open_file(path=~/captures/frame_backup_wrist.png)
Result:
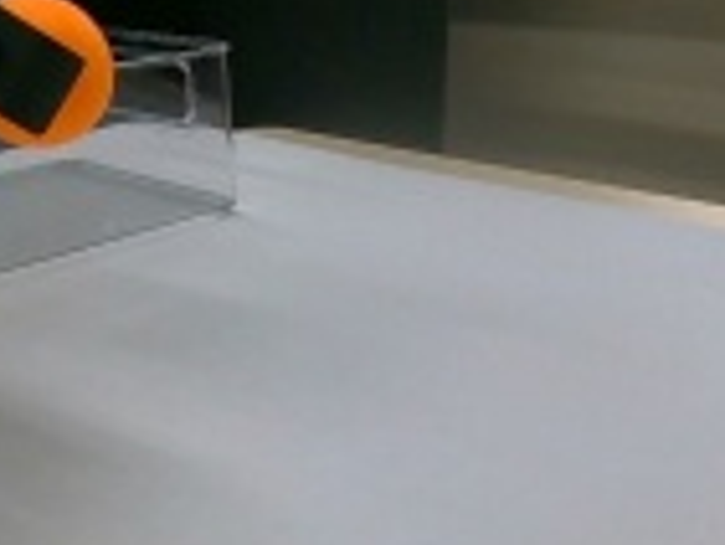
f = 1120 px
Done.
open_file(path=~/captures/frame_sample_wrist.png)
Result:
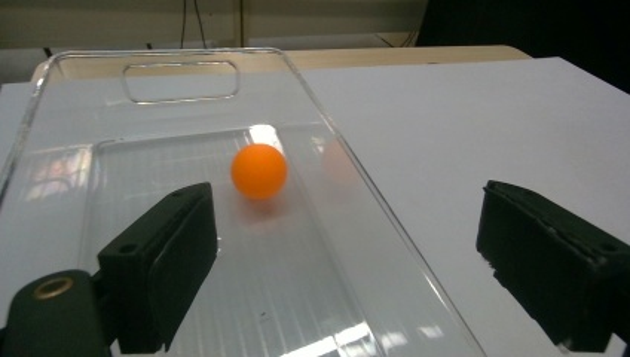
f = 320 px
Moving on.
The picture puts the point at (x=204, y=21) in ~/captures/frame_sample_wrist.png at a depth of 135.8 cm.
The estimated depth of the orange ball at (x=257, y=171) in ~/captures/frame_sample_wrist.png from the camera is 22.2 cm.
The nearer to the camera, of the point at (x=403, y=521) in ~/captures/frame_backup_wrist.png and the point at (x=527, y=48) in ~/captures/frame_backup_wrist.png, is the point at (x=403, y=521) in ~/captures/frame_backup_wrist.png.
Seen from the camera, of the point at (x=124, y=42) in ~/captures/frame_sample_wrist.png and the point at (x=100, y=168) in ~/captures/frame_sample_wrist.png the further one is the point at (x=124, y=42) in ~/captures/frame_sample_wrist.png.
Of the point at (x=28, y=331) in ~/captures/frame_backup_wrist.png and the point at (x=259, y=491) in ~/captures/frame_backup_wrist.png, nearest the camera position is the point at (x=259, y=491) in ~/captures/frame_backup_wrist.png.
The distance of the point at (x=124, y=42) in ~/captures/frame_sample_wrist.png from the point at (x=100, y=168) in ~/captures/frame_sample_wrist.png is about 132.6 cm.
